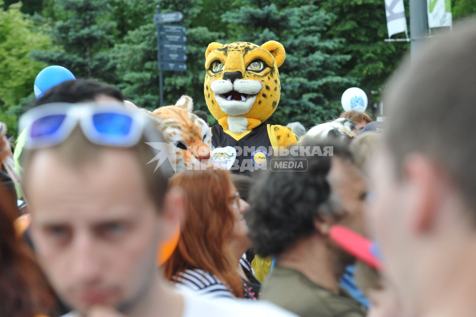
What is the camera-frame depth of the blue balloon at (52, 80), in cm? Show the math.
Opposite edges: (34, 92), (72, 72)
Real size parallel to the image plane ≈ 34.3 cm
Apparent size = √((72 - 34)² + (92 - 72)²) = 43 px
Focal length ≈ 510 px
Depth = focal length × real size / apparent size = 510 × 34.3 / 43 = 406.8 cm
